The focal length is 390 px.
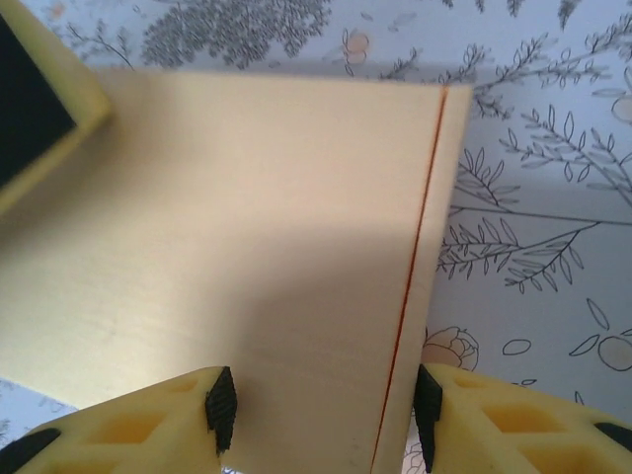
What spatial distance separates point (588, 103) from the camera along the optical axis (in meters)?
0.129

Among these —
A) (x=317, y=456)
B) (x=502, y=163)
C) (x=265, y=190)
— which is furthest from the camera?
(x=502, y=163)

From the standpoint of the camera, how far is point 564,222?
12.2 cm

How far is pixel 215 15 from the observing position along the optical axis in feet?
0.691

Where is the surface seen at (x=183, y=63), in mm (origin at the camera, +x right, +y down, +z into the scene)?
(-74, -95, 209)

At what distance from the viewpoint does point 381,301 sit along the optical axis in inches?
3.67

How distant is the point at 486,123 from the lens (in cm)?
13.9

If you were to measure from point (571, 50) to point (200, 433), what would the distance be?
0.164 meters

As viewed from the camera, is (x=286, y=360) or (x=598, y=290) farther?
(x=598, y=290)

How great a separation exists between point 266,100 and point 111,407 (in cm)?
9.3

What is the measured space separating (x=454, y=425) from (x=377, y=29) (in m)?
0.160

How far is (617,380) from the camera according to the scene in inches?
4.20

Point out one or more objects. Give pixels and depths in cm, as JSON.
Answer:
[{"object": "box", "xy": [228, 227], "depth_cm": 10.9}]

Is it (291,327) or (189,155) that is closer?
(291,327)

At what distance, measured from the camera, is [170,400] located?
0.238 feet

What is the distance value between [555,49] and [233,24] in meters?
0.153

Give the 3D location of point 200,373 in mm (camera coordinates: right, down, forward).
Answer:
(-26, 30, 84)

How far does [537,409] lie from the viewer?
0.224 feet
